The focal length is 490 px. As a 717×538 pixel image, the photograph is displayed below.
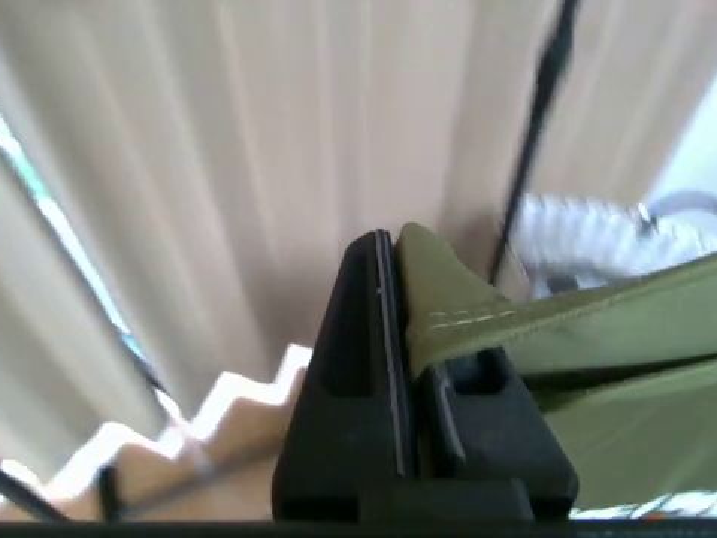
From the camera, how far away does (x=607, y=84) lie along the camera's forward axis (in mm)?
986

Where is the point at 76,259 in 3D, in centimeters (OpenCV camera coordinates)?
(-40.5, -1.5, 70.0)

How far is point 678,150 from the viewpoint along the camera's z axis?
1.281m

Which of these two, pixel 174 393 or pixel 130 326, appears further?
pixel 174 393

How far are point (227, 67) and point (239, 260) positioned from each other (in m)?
0.317

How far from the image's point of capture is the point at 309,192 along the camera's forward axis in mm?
815

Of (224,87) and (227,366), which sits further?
(227,366)

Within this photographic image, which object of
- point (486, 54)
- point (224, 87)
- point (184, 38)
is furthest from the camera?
point (486, 54)

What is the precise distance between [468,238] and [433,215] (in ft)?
0.618

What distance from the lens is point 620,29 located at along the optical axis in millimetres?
898

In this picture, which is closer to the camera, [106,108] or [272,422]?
[106,108]

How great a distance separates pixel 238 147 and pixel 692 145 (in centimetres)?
115.8

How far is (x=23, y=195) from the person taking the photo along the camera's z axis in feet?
1.963

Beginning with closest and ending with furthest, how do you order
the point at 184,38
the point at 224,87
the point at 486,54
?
the point at 184,38 < the point at 224,87 < the point at 486,54

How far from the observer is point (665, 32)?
96.2 centimetres

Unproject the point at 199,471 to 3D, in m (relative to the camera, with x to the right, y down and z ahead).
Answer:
(-0.335, 0.426, 1.028)

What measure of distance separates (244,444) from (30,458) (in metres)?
0.405

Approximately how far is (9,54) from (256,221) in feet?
1.402

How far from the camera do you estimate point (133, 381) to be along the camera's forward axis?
0.915 m

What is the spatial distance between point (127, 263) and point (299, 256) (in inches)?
11.97

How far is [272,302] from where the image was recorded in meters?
0.998

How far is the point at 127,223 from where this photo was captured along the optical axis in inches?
28.98

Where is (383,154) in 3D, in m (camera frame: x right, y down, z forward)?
(0.045, -0.209, 0.887)
